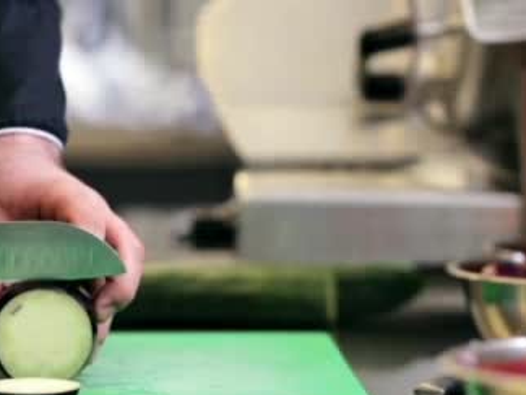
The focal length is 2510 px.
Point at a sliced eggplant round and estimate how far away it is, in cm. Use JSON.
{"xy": [43, 330], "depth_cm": 172.5}
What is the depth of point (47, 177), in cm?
191.0
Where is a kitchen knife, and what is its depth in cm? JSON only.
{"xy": [8, 254], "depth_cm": 176.8}
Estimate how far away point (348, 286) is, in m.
2.267
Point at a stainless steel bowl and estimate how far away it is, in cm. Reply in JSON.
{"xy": [507, 301], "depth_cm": 178.4}
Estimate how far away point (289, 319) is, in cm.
224.0
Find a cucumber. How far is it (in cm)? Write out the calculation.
Position in the image: (267, 295)
Opposite edges: (114, 321), (422, 285)
Apparent size = √((422 − 114)² + (321 − 285)²) = 310 px
Actual size ≈ 28.1 cm
Depth = focal length × actual size / apparent size = 2510 × 28.1 / 310 = 227.5 cm
